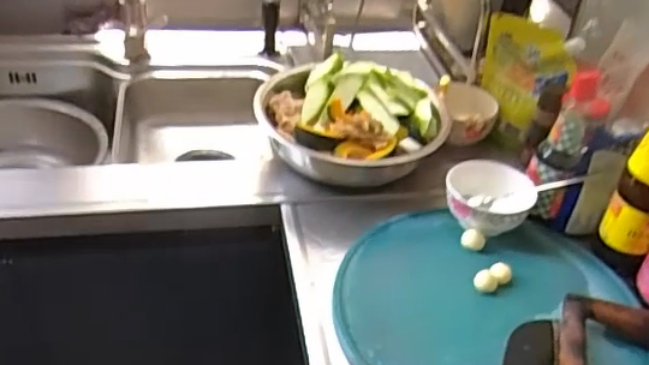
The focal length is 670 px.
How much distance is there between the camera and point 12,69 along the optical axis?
125.8 cm

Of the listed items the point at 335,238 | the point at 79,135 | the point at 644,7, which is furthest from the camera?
the point at 79,135

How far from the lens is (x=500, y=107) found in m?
1.043

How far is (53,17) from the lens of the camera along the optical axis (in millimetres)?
1274

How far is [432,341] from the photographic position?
0.739m

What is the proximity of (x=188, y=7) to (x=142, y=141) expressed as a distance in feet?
0.958

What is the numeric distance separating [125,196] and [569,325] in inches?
22.46

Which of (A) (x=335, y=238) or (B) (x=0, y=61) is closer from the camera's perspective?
(A) (x=335, y=238)

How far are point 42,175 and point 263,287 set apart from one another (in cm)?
37.4

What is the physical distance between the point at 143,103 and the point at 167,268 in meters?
0.359

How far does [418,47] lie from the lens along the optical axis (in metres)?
1.332

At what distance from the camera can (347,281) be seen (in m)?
0.809

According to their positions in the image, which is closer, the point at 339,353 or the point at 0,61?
the point at 339,353

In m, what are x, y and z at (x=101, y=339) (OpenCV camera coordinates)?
(-0.358, 0.252, 1.071)

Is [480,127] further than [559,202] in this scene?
Yes

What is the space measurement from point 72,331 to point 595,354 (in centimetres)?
76.7

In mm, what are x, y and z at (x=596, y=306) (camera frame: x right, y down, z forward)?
(299, 137, 733)

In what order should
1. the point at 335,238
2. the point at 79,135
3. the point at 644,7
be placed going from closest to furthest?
the point at 335,238
the point at 644,7
the point at 79,135

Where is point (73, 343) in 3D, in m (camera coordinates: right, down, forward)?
(-0.398, 0.257, 1.060)

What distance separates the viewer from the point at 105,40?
1.251 m

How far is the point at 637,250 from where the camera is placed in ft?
2.683

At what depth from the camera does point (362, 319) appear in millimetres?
764

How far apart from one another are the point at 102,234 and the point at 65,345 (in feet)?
0.899
